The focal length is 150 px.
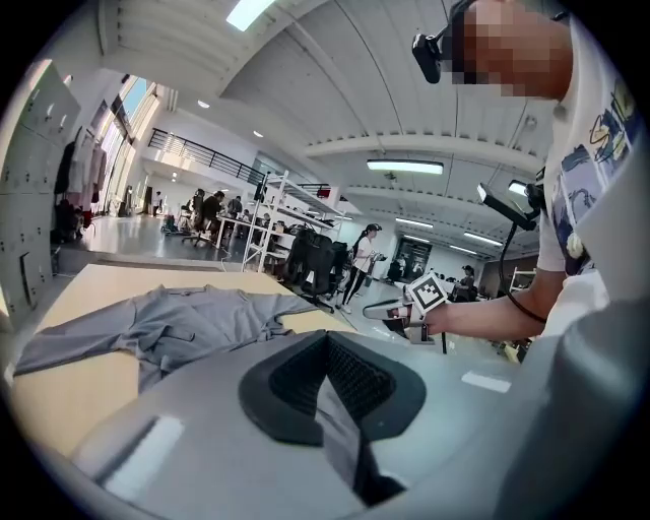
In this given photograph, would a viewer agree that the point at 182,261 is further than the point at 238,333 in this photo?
Yes

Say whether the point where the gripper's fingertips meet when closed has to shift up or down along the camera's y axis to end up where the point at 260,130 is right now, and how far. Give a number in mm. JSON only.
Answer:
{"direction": "up", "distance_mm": 2244}

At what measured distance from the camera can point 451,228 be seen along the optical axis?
4079 mm

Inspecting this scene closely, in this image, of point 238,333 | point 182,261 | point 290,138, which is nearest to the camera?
point 238,333

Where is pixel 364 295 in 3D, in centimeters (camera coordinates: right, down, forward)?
(111.6, 98.3, 392.2)

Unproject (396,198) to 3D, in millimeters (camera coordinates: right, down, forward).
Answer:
(1942, -1551, 3616)

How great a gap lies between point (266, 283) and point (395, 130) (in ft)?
8.263

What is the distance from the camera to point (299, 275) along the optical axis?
89.25 inches

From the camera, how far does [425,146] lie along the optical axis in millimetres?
1533

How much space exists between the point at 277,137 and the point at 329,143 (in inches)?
37.05

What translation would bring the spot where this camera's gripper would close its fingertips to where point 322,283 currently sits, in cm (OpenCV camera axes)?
(-0.1, 29.8, 195.1)

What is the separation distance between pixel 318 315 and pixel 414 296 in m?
0.476

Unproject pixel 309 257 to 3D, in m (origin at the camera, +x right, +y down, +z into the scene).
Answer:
(-0.178, -0.008, 2.139)

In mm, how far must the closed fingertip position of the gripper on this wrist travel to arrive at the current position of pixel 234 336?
391

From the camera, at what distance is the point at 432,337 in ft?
0.959

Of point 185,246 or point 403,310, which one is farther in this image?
point 185,246

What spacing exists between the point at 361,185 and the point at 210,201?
3.735 metres

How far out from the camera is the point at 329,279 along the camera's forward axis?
2.095m

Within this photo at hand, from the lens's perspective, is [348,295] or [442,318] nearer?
[442,318]

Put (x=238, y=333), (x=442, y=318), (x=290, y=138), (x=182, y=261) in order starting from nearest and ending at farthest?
(x=442, y=318) < (x=238, y=333) < (x=182, y=261) < (x=290, y=138)

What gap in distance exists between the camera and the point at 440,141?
1388 millimetres

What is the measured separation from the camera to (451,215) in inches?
139.83

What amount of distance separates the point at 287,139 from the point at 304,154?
0.480 metres

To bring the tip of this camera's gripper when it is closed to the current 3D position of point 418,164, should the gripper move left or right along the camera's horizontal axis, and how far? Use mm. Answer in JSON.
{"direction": "right", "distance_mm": 1337}

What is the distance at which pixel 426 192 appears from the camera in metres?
3.064

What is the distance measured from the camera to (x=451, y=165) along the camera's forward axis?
180.8 centimetres

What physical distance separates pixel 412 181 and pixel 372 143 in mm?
1508
